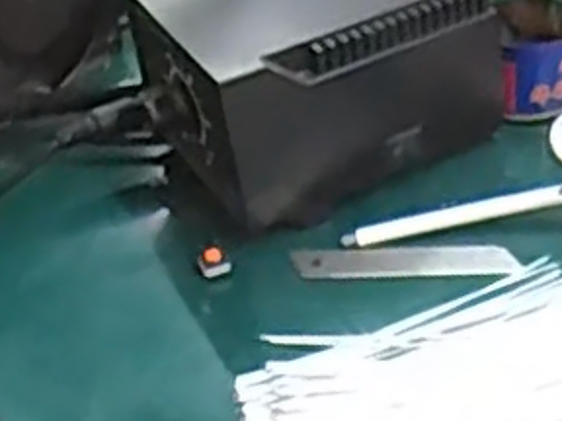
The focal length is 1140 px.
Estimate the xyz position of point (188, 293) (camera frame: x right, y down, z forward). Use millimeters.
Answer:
(-39, 35, 481)

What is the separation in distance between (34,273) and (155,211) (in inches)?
2.47

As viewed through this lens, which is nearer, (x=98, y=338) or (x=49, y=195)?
(x=98, y=338)

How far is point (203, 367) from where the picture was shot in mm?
445

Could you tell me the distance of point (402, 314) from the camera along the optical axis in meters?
0.465

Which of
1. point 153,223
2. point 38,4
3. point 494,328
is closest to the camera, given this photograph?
point 494,328

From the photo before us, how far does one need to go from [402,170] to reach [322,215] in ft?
0.143

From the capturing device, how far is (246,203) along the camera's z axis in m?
0.485

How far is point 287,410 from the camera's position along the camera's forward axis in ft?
1.386

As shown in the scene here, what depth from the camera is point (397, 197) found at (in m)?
0.524

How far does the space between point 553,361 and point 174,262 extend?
17.1cm

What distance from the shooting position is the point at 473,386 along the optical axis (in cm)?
41.2

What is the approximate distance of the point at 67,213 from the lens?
0.526 meters

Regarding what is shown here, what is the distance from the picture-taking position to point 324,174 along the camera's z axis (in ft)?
1.654

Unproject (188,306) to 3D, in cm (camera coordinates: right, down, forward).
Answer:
(-3.8, 4.0, 47.5)

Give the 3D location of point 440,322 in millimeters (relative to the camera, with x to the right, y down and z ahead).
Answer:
(64, 45, 452)

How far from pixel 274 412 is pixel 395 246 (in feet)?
0.348

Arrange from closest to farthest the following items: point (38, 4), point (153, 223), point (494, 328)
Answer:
point (494, 328) < point (153, 223) < point (38, 4)

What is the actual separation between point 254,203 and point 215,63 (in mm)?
63

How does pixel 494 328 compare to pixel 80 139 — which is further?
pixel 80 139

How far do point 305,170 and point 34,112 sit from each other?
14.4 centimetres

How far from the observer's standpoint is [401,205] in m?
0.523

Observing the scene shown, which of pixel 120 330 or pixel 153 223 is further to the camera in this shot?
pixel 153 223
